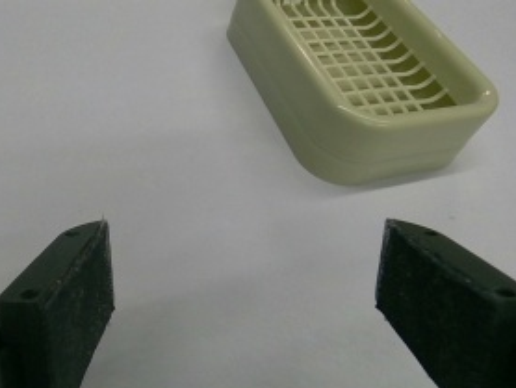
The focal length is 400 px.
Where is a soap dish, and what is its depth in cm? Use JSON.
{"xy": [379, 99], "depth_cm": 18.2}
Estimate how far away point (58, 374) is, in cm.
6.9
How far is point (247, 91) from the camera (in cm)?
19.7
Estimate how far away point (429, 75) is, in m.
0.193
